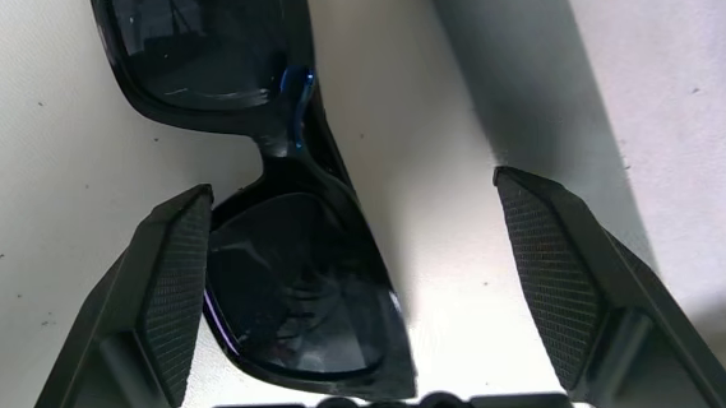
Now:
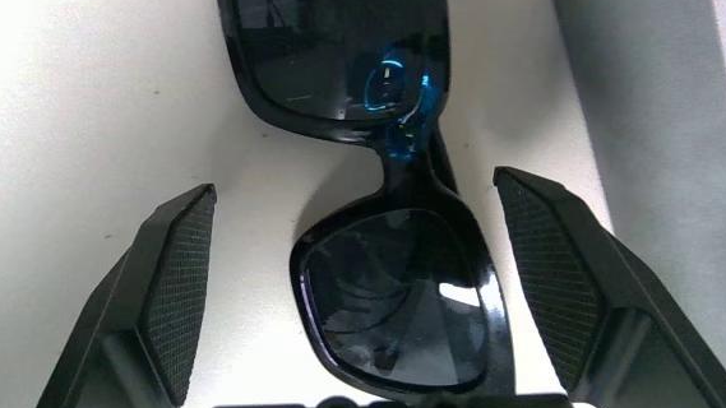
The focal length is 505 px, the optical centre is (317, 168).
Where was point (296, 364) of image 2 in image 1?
[211, 369]
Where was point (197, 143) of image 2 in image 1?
[86, 153]
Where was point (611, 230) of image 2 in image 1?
hidden
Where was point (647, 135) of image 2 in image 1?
[521, 109]
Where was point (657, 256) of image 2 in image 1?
hidden
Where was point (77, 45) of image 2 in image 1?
out of view
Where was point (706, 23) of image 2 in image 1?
out of view
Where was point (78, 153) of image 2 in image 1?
out of view
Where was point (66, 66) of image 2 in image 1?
out of view
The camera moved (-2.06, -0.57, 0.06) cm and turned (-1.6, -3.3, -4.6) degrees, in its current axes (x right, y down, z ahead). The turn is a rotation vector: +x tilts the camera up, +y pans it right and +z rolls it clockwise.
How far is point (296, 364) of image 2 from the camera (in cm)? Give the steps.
In image 1: (211, 369)
Lens distortion: small
With the camera's turn undone = (211, 369) rotated by (1.6, 3.3, 4.6) degrees = (227, 343)
Parallax in x = 227 - 296 = -69 px
Pixels from centre = 227 - 317 = -90 px
Depth = (focal length * move right - pixels from centre * move ahead) / parallax = (505 * (-2.06) - (-90) * 0.06) / (-69) = (-1040.3 - (-5.4)) / (-69) = -1034.9 / (-69) = 15.0 cm
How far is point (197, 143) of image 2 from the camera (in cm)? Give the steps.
In image 1: (86, 153)
Lens distortion: small
With the camera's turn undone = (86, 153) rotated by (1.6, 3.3, 4.6) degrees = (122, 122)
Parallax in x = 122 - 197 = -75 px
Pixels from centre = 122 - 317 = -195 px
Depth = (focal length * move right - pixels from centre * move ahead) / parallax = (505 * (-2.06) - (-195) * 0.06) / (-75) = (-1040.3 - (-11.7)) / (-75) = -1028.6 / (-75) = 13.7 cm
